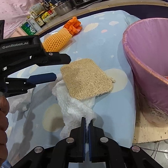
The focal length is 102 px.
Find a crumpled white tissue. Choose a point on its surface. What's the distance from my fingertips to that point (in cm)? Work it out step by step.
Where the fingertips would meet: at (87, 123), depth ≈ 12.9 cm
Crumpled white tissue: at (75, 106), depth ≈ 13.8 cm
Forward = object depth − fingertip depth = 13.8 − 12.9 = 0.9 cm
Right of the fingertips ≈ -1.7 cm
Down from the fingertips ≈ -2.1 cm
Straight-line distance = √(forward² + right² + down²) = √(0.9² + (-1.7)² + (-2.1)²) = 2.8 cm
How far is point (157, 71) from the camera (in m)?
0.248
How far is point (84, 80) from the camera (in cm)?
15.9
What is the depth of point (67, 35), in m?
0.262
